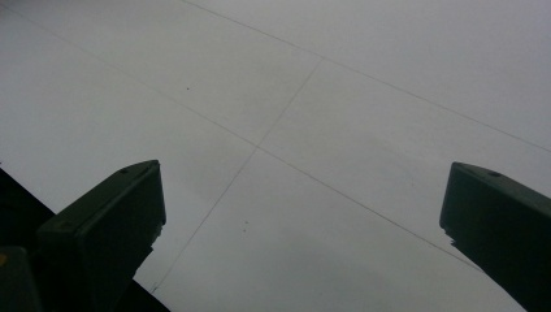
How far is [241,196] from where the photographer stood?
0.595 ft

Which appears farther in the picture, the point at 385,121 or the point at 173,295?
the point at 385,121

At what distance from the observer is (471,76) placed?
0.209 metres

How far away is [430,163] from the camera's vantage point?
182mm

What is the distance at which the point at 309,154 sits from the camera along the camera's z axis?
0.191 metres

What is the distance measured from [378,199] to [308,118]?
0.238 feet

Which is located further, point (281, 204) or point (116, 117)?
point (116, 117)

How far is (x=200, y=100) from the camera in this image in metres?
0.216

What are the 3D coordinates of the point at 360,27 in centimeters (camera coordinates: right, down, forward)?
(7.2, -10.7, 23.7)

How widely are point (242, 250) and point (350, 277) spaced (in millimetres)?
63

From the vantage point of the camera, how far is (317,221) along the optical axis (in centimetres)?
17.1

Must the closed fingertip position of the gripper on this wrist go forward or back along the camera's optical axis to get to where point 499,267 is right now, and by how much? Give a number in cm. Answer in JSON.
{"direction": "back", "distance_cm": 4.2}

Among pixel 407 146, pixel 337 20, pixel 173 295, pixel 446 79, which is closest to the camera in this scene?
pixel 173 295

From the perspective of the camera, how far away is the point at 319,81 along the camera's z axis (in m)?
0.216

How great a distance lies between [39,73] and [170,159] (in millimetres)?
153

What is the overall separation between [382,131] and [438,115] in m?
0.042

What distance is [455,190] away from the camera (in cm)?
8.4

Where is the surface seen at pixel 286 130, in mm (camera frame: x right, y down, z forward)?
(8, -18, 200)

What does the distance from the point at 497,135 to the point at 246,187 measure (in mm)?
171

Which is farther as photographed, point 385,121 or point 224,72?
point 224,72

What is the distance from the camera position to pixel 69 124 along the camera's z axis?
8.45 inches

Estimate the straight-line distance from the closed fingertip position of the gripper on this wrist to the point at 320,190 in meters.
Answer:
0.072

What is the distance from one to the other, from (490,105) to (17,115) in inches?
13.99

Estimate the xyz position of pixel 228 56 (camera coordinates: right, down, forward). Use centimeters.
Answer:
(-3.9, -8.2, 23.3)

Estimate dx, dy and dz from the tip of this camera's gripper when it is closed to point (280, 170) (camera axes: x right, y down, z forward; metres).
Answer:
(-0.006, 0.004, 0.075)

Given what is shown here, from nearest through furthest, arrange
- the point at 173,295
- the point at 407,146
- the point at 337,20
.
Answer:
the point at 173,295
the point at 407,146
the point at 337,20

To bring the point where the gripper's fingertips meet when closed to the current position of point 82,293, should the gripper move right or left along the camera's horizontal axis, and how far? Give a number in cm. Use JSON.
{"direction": "left", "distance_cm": 4.8}
